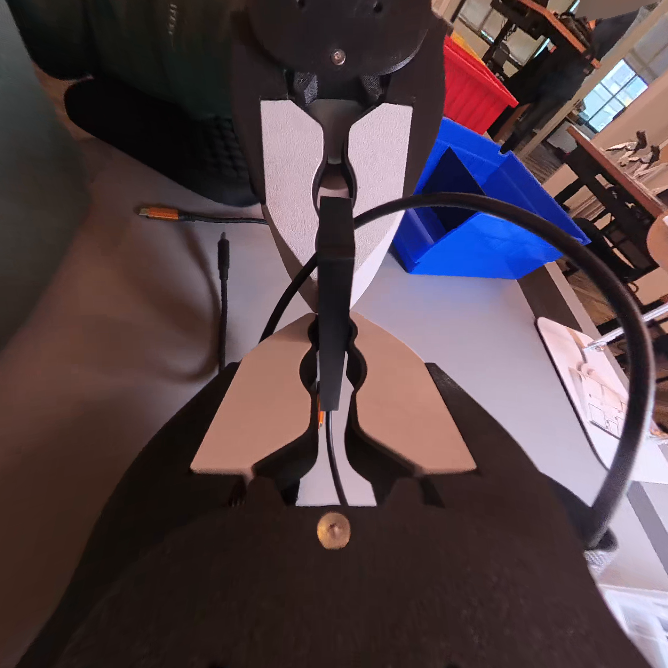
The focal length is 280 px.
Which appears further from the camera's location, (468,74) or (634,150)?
(634,150)

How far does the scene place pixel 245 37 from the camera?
11.4 cm

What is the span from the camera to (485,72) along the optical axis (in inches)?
32.88

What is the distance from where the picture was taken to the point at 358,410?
3.06 inches

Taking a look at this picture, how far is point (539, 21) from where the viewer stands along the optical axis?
7.392 feet

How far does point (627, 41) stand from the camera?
369.8cm

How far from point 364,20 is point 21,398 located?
23.1 centimetres

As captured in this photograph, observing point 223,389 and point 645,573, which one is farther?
point 645,573

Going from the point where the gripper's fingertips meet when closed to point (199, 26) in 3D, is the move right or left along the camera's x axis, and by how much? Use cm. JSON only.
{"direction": "left", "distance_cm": 9.1}

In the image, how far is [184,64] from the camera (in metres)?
0.211

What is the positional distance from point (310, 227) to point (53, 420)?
16.0cm

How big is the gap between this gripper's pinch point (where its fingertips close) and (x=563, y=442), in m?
0.332

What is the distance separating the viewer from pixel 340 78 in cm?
11.7

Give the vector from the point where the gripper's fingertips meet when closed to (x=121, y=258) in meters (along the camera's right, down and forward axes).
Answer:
(-0.150, -0.045, 0.054)

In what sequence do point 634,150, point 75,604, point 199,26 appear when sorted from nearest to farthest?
point 75,604 < point 199,26 < point 634,150

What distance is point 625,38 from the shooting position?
3705mm

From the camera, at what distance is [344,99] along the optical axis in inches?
5.15

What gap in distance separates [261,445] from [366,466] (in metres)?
0.027

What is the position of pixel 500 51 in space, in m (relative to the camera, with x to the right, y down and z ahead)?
(2.199, -3.730, 3.702)

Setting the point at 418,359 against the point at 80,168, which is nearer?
the point at 418,359

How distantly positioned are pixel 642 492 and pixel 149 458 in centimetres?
50.9

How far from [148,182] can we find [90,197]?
0.048m

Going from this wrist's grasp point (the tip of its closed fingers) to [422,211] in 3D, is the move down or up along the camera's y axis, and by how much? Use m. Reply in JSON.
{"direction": "up", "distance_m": 0.187}

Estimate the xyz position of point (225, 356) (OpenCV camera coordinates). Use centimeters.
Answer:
(-7.4, 1.5, 19.1)

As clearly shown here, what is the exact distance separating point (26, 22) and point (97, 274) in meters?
0.191

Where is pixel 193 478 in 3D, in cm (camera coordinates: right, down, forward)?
(-3.1, 3.2, 6.2)

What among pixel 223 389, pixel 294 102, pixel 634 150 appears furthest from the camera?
pixel 634 150
